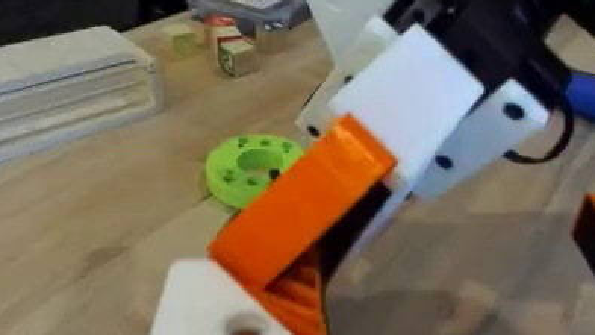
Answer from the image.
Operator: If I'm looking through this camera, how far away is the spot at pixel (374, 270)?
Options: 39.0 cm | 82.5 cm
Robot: 39.0 cm
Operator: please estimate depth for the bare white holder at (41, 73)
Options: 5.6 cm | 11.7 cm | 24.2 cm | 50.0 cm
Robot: 50.0 cm
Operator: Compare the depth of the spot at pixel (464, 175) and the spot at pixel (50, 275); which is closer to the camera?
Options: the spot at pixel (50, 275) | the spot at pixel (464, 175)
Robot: the spot at pixel (464, 175)
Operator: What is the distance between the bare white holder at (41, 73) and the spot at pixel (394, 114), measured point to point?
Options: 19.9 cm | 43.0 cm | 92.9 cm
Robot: 43.0 cm
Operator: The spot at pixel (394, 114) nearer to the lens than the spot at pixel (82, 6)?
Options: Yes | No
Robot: Yes
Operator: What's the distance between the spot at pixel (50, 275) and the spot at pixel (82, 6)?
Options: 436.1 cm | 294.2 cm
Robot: 294.2 cm
